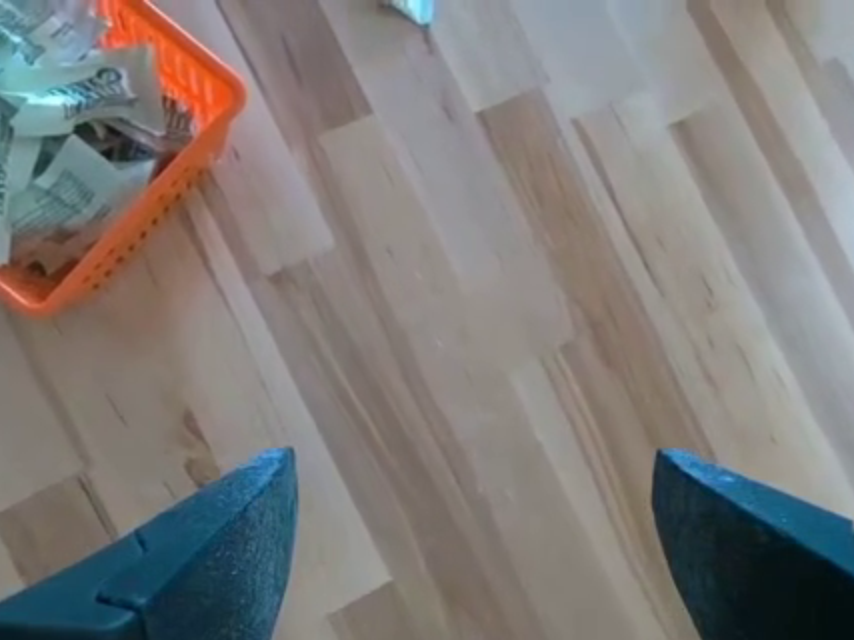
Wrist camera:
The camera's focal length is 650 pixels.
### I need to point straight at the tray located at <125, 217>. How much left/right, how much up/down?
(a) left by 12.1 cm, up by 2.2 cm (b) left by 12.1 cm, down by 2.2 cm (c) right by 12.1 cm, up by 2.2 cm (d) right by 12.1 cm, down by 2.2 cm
(a) left by 12.1 cm, up by 2.2 cm

